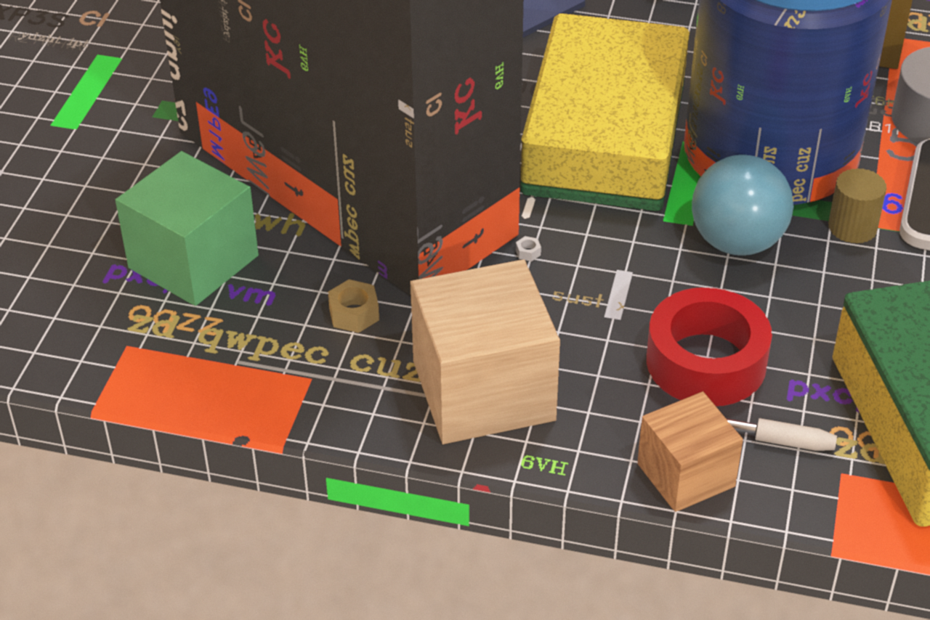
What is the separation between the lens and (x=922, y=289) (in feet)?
2.246

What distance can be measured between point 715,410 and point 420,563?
35.15 inches

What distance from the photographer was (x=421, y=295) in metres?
0.670

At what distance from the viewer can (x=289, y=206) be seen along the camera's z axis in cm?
77.3

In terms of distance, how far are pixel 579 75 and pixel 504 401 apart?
0.192 m

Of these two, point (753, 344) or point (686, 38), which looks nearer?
point (753, 344)

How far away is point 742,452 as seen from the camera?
67.3 centimetres

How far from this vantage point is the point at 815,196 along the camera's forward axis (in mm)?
768

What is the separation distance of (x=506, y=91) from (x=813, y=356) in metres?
0.165

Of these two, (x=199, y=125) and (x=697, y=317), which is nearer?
(x=697, y=317)

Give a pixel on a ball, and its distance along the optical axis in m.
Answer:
(742,205), 0.723 m

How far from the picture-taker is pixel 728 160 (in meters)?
0.736

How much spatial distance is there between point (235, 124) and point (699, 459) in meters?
0.268

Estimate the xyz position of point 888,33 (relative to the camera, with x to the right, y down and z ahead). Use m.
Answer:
(0.203, -0.133, 0.834)

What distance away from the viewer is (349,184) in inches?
28.53

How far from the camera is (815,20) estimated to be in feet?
2.303

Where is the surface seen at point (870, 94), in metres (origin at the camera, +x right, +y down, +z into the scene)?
(0.175, -0.093, 0.750)

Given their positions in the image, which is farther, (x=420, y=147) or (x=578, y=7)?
(x=578, y=7)
